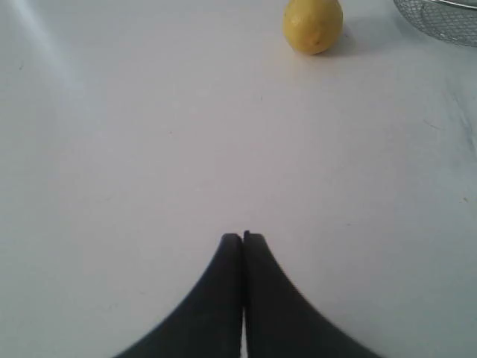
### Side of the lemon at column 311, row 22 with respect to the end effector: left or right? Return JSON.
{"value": "right"}

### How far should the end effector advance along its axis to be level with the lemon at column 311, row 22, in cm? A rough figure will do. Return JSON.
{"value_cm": 24}

